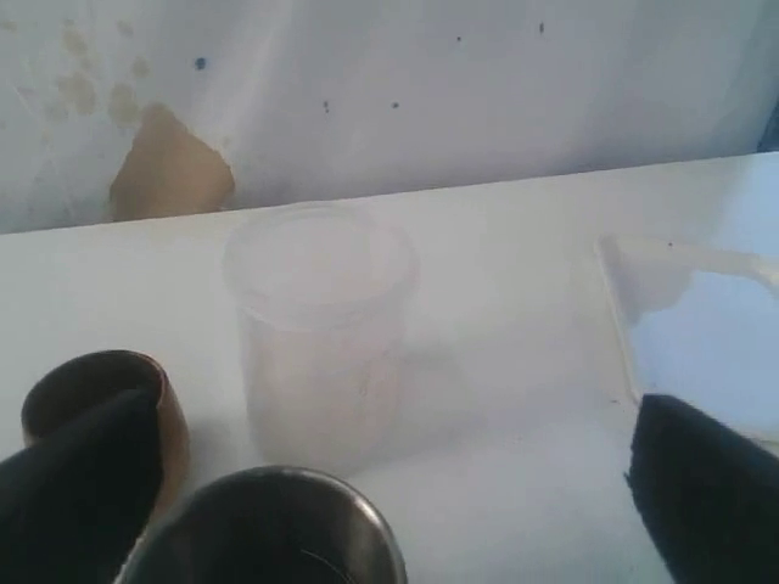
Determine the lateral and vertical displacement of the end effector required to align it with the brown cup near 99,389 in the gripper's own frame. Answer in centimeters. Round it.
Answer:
Shift 16 centimeters to the left and 11 centimeters down.
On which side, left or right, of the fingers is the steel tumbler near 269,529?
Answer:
Left, judging by the image.
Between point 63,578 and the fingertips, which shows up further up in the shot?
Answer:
The fingertips are further up in the shot.
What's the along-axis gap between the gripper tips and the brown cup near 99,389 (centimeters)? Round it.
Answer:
Looks like 19 centimeters.
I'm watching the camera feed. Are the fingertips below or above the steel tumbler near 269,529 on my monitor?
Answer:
In the picture, the fingertips are above the steel tumbler near 269,529.
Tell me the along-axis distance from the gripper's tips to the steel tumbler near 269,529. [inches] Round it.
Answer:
Approx. 3 inches.
